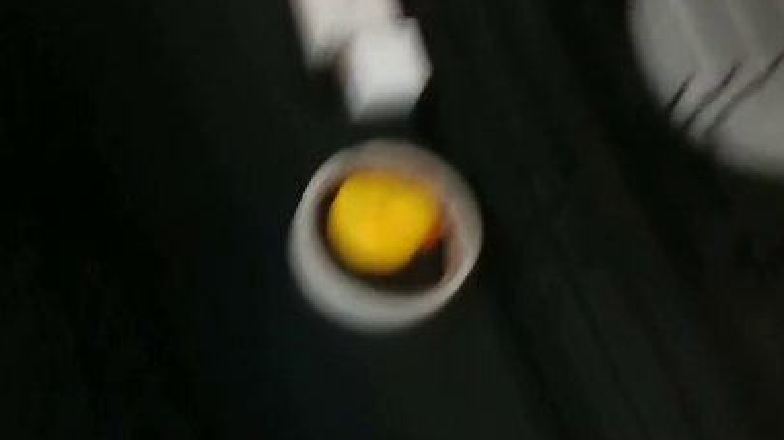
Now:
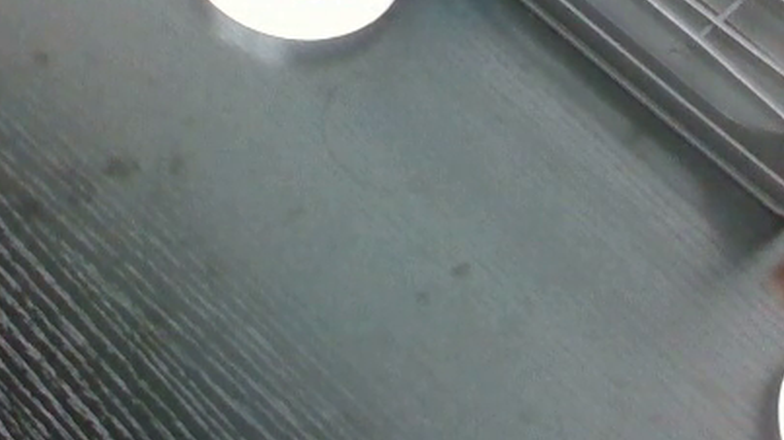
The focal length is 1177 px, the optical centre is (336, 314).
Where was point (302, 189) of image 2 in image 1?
out of view
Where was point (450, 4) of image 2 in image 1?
[476, 336]
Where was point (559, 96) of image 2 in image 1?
out of view
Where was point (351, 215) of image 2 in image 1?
out of view
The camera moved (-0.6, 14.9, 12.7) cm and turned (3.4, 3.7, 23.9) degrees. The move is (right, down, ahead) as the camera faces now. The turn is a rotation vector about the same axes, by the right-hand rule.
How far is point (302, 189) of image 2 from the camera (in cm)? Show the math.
Same point in image 1: out of view, so can't triangulate
Estimated depth: about 43.4 cm
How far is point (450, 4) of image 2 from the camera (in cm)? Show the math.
Same point in image 1: (476, 336)
Lens distortion: small
Corrected for the turn = (476, 336) rotated by (-3.4, -3.7, -23.9) degrees = (413, 361)
Parallax in y = 361 - 4 = 357 px
Pixels from centre = 361 - 314 = 47 px
Depth = (focal length * move down - pixels from centre * move ahead) / parallax = (1177 * 14.9 - 47 * 12.7) / 357 = (17537.3 - 596.9) / 357 = 16940.4 / 357 = 47.5 cm
